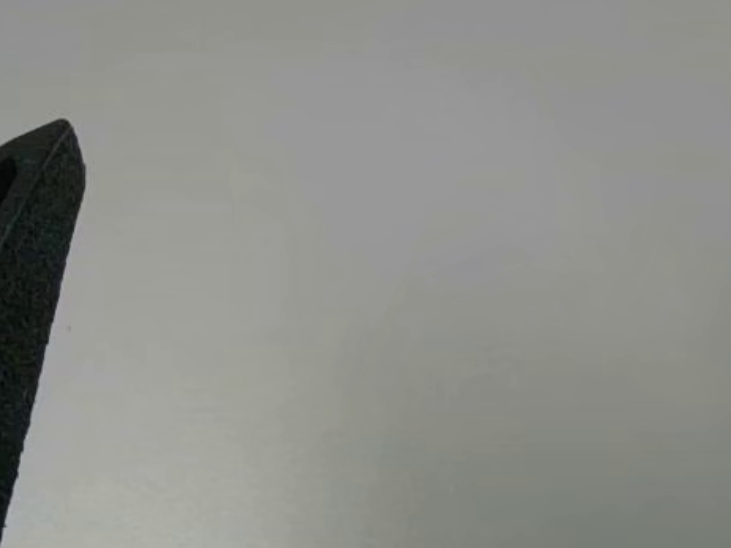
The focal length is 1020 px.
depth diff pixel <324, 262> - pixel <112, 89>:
-5.8 cm.
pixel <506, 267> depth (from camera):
27.6 cm.
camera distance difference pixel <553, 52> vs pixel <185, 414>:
7.3 cm.
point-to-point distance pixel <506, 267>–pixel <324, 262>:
5.0 cm.
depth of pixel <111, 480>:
24.9 cm.
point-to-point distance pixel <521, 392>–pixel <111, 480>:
10.0 cm.
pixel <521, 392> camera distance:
25.1 cm.
